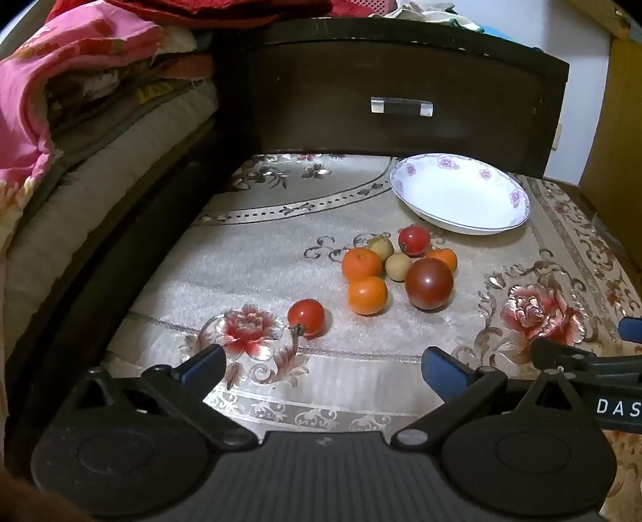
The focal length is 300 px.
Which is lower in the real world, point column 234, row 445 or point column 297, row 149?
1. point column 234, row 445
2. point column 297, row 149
2
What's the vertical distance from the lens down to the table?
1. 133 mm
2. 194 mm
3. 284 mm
2
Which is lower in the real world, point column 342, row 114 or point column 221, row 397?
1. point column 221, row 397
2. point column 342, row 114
1
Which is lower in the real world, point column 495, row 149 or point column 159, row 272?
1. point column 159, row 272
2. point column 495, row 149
1
